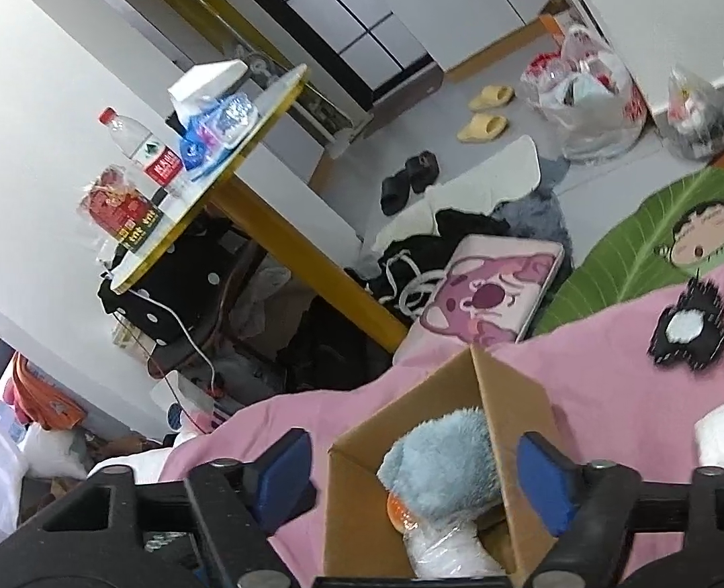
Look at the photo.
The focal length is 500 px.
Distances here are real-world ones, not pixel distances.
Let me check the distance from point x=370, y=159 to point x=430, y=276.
145 cm
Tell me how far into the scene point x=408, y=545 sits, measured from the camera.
33 cm
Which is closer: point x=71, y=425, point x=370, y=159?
point x=71, y=425
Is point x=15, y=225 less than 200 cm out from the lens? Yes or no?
yes
